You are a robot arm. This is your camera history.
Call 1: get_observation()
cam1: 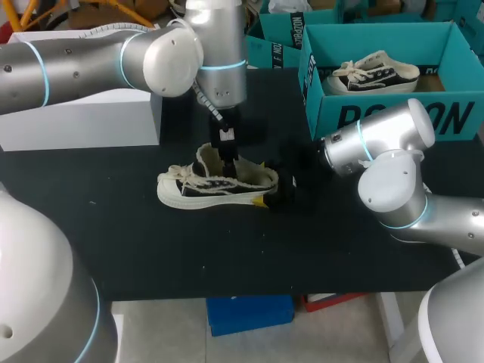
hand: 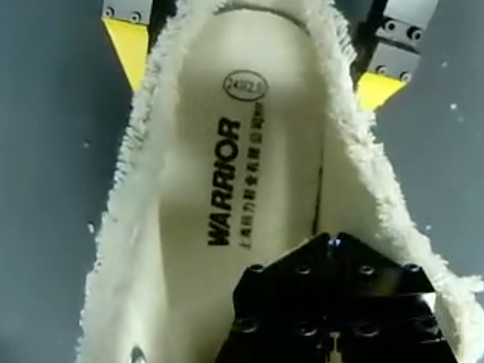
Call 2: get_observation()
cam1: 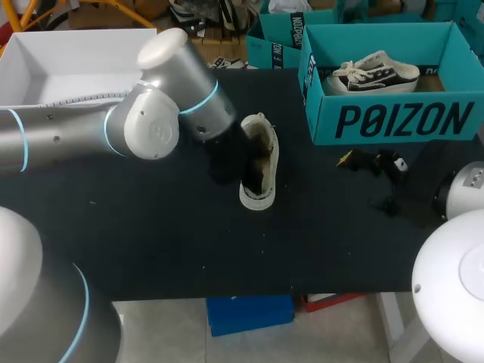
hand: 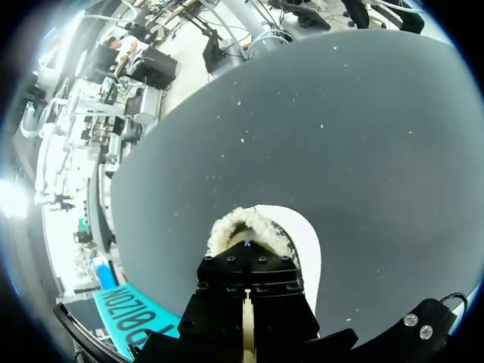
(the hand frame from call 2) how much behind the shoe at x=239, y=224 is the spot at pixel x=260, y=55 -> Approximately 45 millimeters.
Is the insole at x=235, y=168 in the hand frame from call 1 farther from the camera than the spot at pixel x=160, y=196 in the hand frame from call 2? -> No.
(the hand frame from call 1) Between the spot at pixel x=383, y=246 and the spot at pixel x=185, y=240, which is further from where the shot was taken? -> The spot at pixel x=185, y=240.
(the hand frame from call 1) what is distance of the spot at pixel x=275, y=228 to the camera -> Approximately 124 millimeters.
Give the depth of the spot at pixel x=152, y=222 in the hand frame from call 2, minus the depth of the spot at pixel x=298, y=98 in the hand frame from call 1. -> 112 millimeters.
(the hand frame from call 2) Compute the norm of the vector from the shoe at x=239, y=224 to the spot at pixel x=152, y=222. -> Approximately 211 millimeters.
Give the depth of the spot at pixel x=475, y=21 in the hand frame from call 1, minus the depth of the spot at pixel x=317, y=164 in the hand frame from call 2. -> 37 millimeters.
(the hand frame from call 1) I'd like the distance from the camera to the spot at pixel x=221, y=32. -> Approximately 111 millimeters.
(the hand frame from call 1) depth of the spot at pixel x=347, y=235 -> Approximately 108 millimeters.
